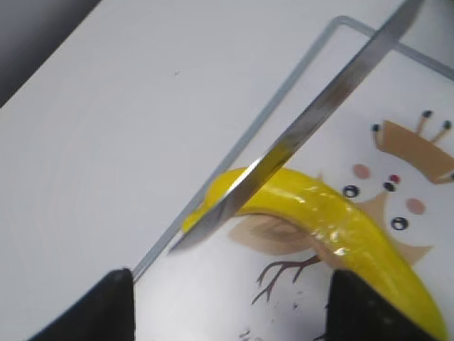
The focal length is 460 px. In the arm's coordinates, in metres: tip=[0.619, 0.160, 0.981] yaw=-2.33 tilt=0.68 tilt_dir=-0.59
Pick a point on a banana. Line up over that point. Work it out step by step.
Banana: at (340, 229)
Where the gripper would land: (264, 320)
Offset right in the image ≈ 0.051 m
Offset up in the image ≈ 0.057 m
Image right, in the arm's axes = (cos(yaw), sin(yaw)) = (cos(-2.33), sin(-2.33)) = (-0.688, -0.725)
Image up, in the arm's axes = (-sin(yaw), cos(yaw)) = (0.725, -0.688)
Move = offset right * image right + offset up * image up = 0.051 * (-0.688, -0.725) + 0.057 * (0.725, -0.688) = (0.006, -0.076) m
Goal = tip + move = (0.619, 0.160) + (0.006, -0.076) = (0.625, 0.084) m
Length of the move = sqrt(0.006^2 + (-0.076)^2) = 0.076 m
Lined up to begin with (within 0.02 m)? 0.076 >= 0.02, so no
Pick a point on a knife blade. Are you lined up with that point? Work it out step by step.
Knife blade: at (313, 123)
Where the gripper would land: (264, 320)
Offset right in the image ≈ 0.038 m
Offset up in the image ≈ 0.143 m
Image right, in the arm's axes = (cos(yaw), sin(yaw)) = (cos(-2.33), sin(-2.33)) = (-0.688, -0.725)
Image up, in the arm's axes = (-sin(yaw), cos(yaw)) = (0.725, -0.688)
Move = offset right * image right + offset up * image up = 0.038 * (-0.688, -0.725) + 0.143 * (0.725, -0.688) = (0.078, -0.126) m
Goal = tip + move = (0.619, 0.160) + (0.078, -0.126) = (0.697, 0.034) m
Length of the move = sqrt(0.078^2 + (-0.126)^2) = 0.148 m
Lined up (within 0.02 m)? 0.148 >= 0.02, so no
